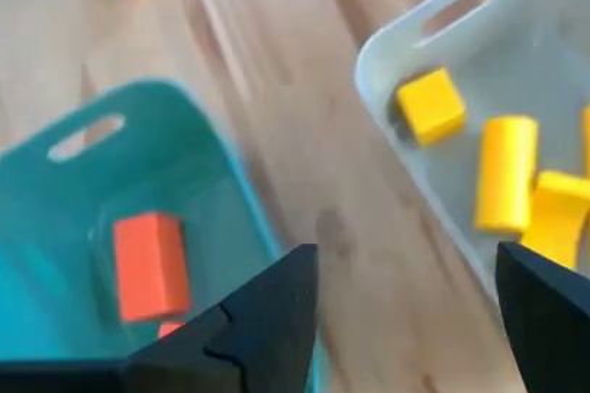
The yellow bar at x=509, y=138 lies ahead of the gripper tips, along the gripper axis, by 0.15 meters.
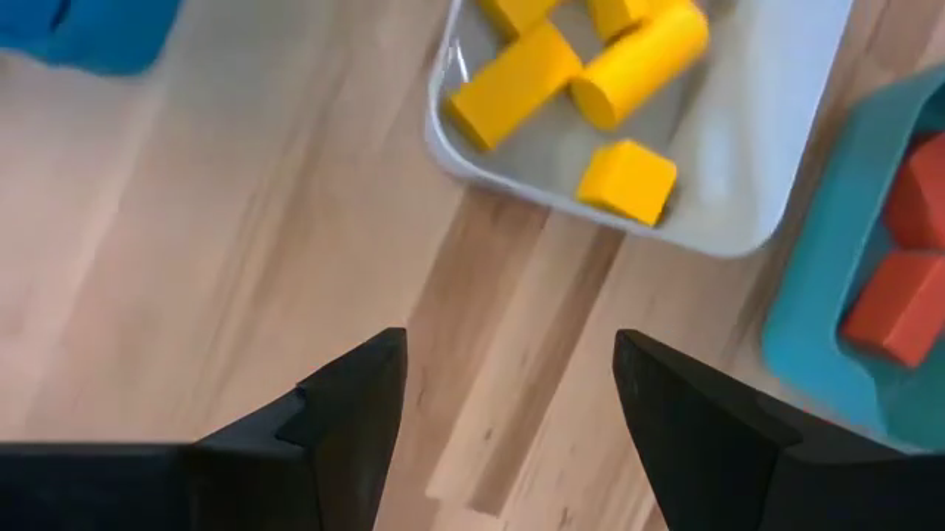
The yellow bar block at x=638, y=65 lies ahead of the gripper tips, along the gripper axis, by 0.13 meters.
